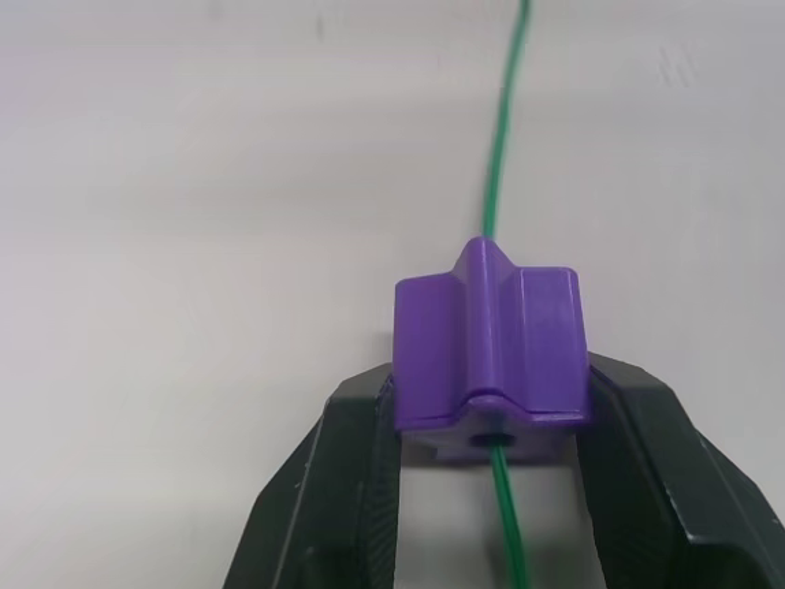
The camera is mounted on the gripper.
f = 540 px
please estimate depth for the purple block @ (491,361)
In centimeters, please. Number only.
7.9
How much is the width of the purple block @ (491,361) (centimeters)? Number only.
3.1
